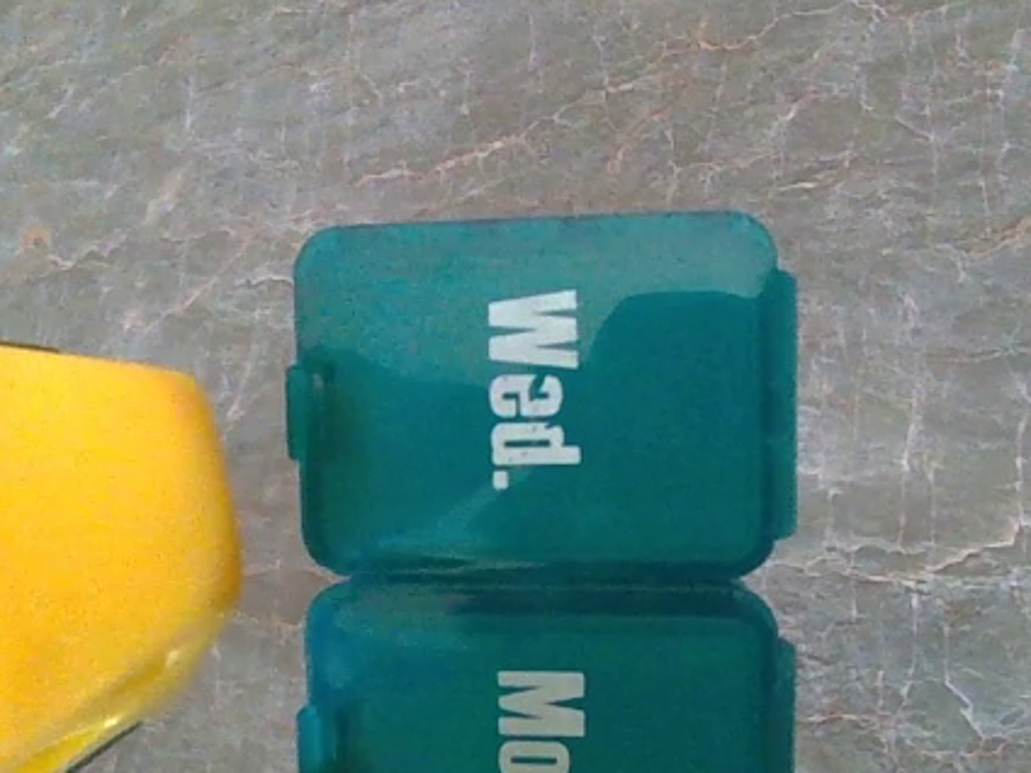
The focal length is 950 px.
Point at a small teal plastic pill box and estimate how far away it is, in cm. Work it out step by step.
Location: (528, 395)
Endpoints: (288, 396), (793, 396)
Size in the image = 793 − 288 = 505 px
Actual size ≈ 4.0 cm
Distance from the camera = focal length × actual size / size in the image = 950 × 4.0 / 505 = 7.5 cm
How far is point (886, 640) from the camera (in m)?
0.192
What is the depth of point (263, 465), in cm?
28.6
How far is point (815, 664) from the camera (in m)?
0.198
